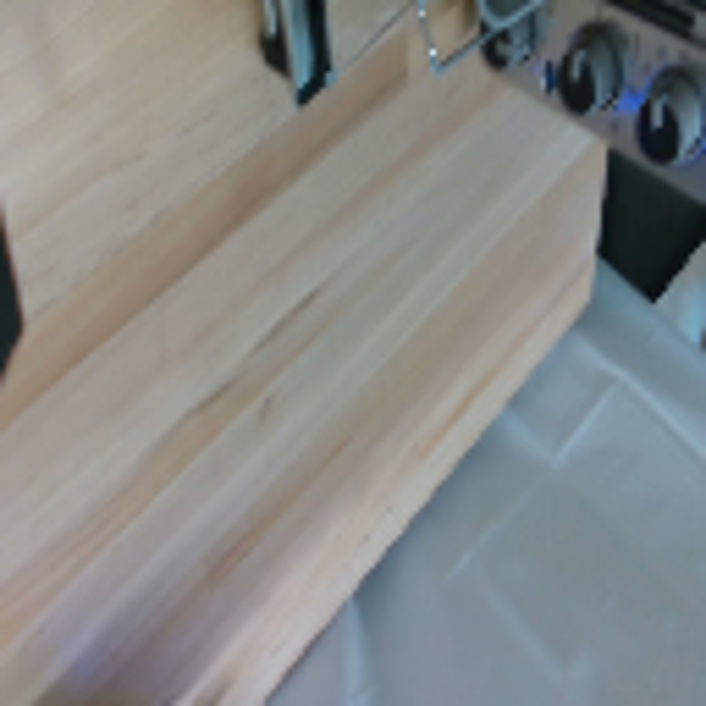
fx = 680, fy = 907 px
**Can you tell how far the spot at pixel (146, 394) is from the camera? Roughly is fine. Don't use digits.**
forty-five centimetres

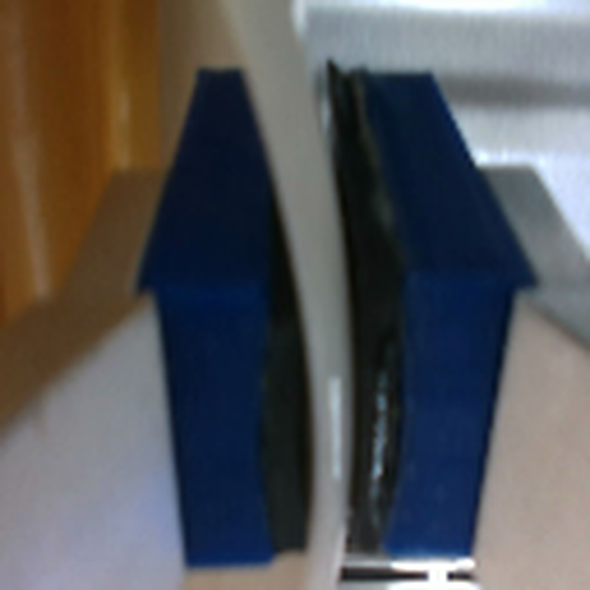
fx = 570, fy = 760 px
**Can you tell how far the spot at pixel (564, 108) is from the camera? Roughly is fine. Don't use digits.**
nineteen centimetres

